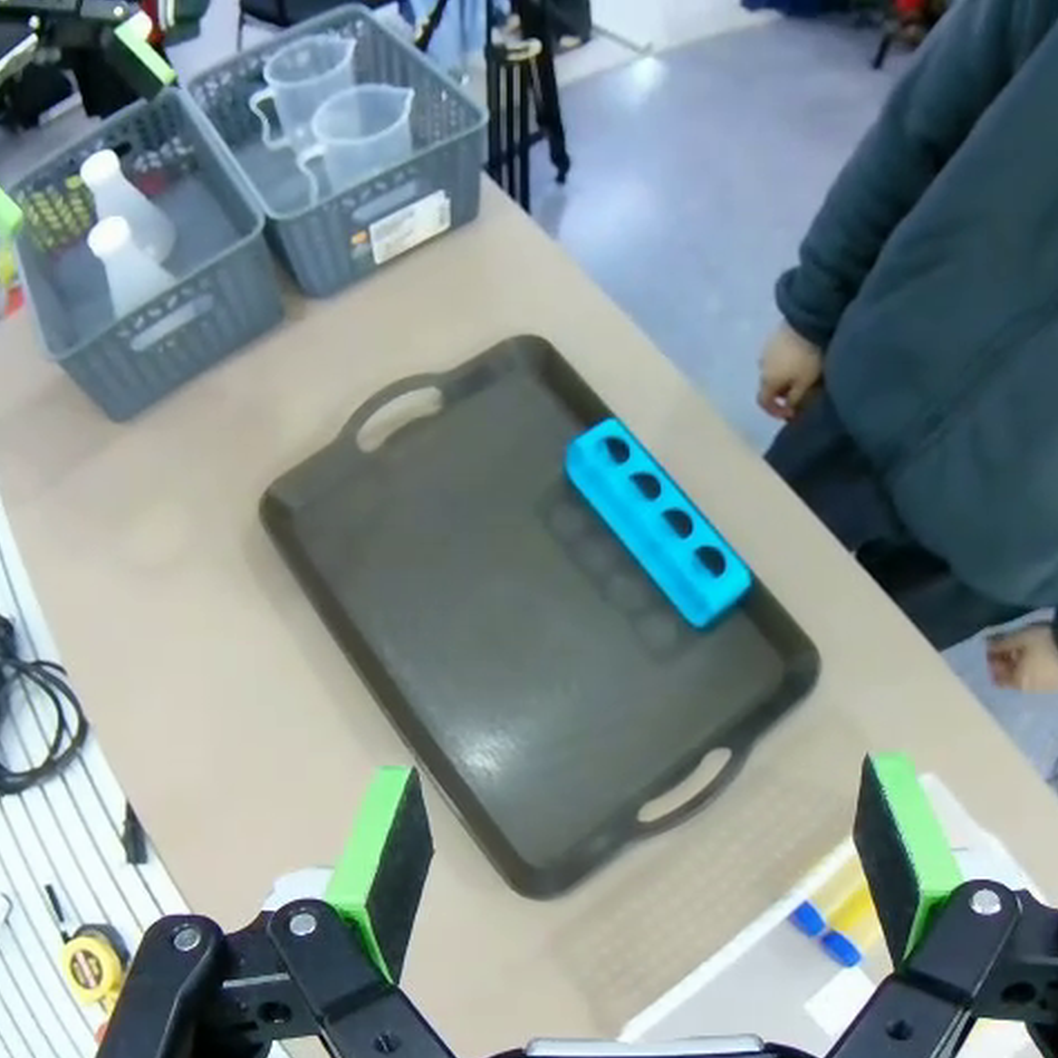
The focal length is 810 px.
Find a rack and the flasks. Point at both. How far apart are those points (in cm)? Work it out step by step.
Rack: at (655, 518), depth ~ 59.5 cm
Flasks: at (117, 231), depth ~ 56.3 cm
Offset in the image plane ~ 52.5 cm
Depth offset = 59.5 - 56.3 = 3.2 cm
Straight-line distance = sqrt(offset in the image plane**2 + depth offset**2) = sqrt(52.5**2 + 3.2**2) = 52.6 cm
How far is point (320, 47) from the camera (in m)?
0.721
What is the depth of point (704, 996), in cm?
52.4
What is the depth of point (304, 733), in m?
0.570
